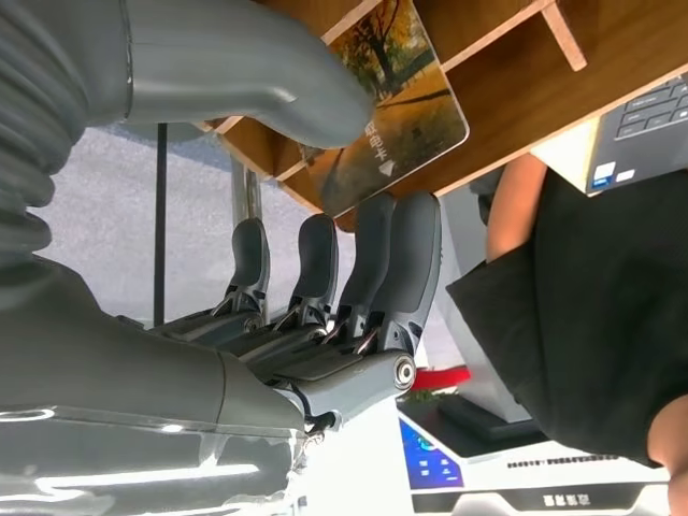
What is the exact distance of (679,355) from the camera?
0.569m

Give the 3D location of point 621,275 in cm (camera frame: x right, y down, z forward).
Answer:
(38.5, 2.4, 61.8)

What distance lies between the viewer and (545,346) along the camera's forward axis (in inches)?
25.96

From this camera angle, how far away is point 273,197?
1.892 metres

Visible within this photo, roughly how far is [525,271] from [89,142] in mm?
1299

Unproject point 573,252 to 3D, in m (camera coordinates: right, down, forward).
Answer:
(0.333, -0.009, 0.654)

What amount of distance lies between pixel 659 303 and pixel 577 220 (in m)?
0.155

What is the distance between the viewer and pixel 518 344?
0.683m

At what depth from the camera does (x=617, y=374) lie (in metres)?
0.606

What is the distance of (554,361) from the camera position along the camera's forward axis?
0.651 m

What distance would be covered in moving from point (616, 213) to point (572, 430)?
0.315m

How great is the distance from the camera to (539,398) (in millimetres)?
669

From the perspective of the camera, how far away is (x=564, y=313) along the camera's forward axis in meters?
0.648

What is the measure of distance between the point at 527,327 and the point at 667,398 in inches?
7.67
